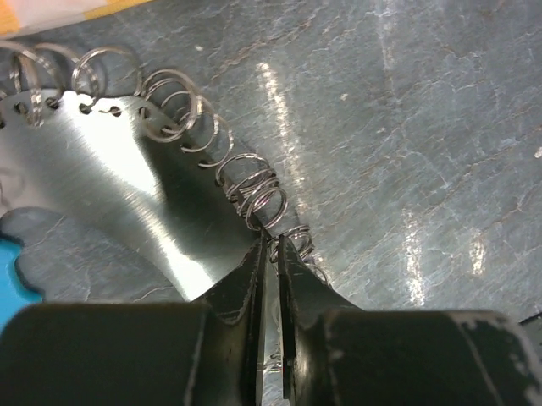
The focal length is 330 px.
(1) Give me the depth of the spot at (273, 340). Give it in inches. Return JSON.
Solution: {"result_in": 7.3}
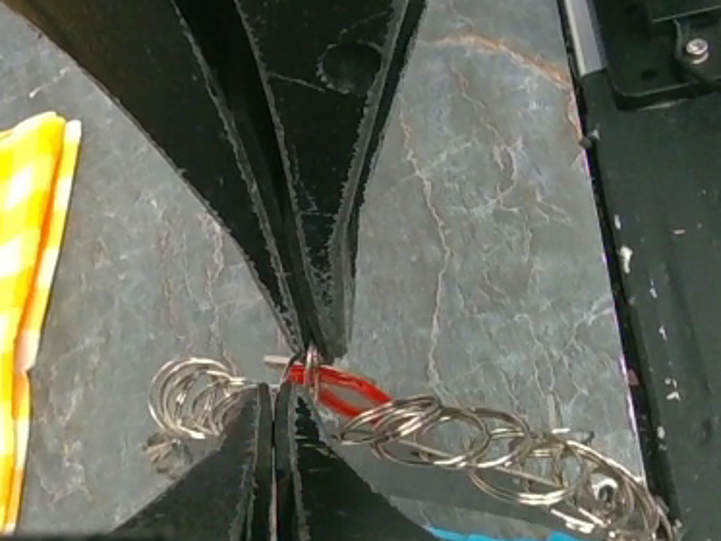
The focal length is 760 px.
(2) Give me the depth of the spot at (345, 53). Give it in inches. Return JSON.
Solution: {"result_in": 3.5}
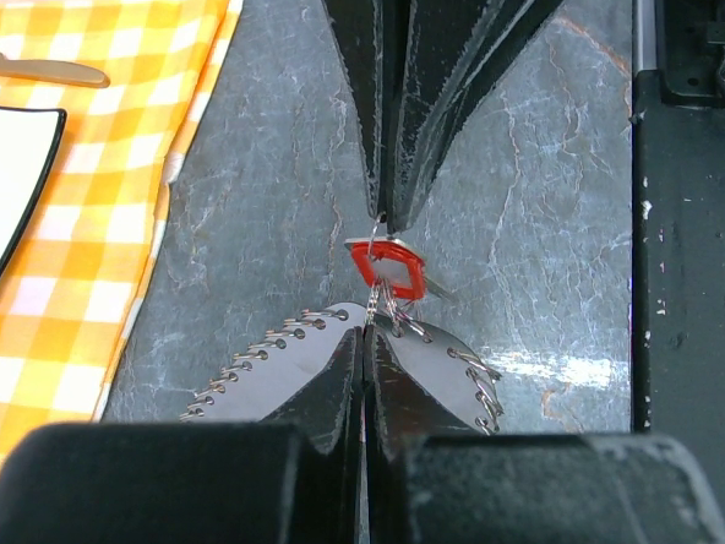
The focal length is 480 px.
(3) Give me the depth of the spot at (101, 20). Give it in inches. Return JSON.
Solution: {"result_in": 14.7}
